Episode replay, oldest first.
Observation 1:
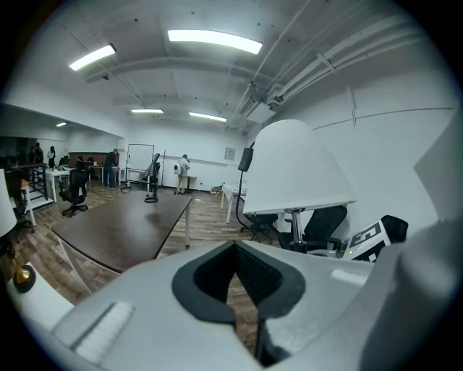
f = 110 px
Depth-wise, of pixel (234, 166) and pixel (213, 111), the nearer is pixel (213, 111).
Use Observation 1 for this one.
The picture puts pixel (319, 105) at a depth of 1.28 meters.
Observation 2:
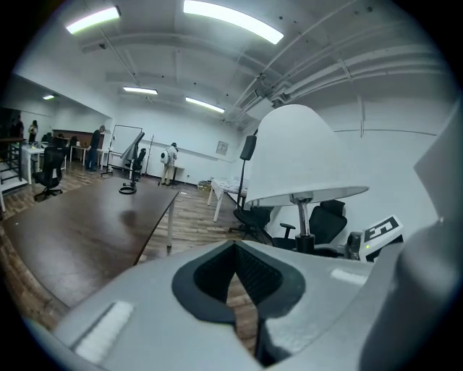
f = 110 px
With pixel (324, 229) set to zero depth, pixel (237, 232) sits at 0.96 meters.
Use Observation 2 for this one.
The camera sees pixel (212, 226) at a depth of 1.99 meters.
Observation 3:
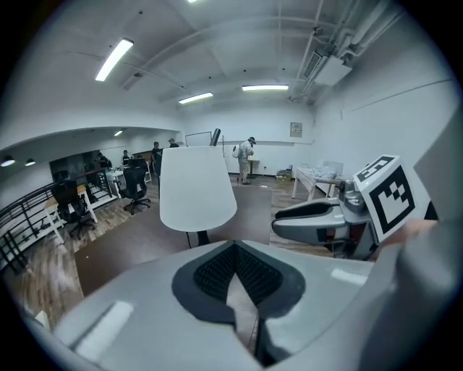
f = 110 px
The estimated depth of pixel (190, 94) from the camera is 2.87 meters.
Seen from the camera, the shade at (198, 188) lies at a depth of 0.21 meters.
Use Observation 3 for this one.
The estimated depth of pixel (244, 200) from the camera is 0.76 meters.
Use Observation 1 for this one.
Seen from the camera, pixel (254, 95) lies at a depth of 2.04 meters.
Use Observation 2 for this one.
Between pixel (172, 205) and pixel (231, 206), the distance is 2.40 meters.
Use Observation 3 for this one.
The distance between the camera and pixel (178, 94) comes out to 2.83 meters.
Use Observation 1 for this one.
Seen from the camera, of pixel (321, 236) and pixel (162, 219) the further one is pixel (321, 236).
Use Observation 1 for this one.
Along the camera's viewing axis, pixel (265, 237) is 1.95 meters out.
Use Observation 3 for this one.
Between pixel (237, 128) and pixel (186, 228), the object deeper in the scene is pixel (237, 128).
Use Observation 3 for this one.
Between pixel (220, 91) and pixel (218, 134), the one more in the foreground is pixel (218, 134).
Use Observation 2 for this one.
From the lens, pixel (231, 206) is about 3.34 meters away.
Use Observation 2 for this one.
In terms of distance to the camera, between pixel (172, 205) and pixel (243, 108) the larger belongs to pixel (243, 108).
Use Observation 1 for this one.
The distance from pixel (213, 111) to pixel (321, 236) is 4.36 meters.
